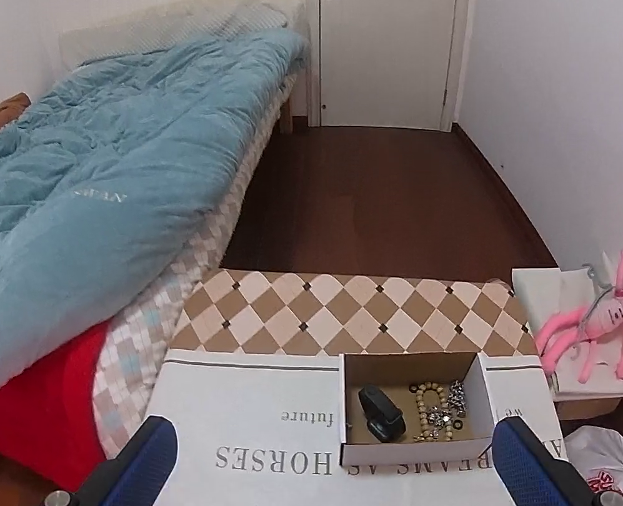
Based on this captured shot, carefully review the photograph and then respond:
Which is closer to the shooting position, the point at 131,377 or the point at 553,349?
the point at 131,377

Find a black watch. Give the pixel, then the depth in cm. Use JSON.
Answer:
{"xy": [381, 414], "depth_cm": 40.7}

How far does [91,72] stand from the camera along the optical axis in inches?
64.00

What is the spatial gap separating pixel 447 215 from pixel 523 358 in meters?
1.192

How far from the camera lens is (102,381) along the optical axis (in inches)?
17.92

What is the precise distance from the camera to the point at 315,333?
56.4 cm

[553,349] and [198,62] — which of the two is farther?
[198,62]

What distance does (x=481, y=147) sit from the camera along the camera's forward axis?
195.5 cm

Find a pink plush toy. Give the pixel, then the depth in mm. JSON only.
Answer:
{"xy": [611, 320], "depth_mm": 760}

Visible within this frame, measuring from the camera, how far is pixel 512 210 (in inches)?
62.80

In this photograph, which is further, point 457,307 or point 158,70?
point 158,70

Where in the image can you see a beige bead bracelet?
(428, 396)

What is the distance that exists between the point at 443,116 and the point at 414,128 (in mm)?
212

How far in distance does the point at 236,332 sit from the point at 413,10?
2154mm

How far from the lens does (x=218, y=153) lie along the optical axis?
0.793 m

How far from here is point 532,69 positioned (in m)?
1.294

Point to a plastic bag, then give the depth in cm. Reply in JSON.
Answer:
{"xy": [611, 467], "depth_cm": 56.8}

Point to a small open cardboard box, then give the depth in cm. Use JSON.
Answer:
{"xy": [480, 377], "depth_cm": 42.2}

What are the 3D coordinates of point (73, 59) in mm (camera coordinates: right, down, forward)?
(-1538, -1313, 1912)

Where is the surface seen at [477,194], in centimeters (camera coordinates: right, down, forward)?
(81.2, -30.8, 176.3)

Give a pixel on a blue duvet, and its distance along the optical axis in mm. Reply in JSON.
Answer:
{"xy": [80, 208], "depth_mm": 535}

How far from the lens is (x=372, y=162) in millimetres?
2002

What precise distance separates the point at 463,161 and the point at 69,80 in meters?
2.218
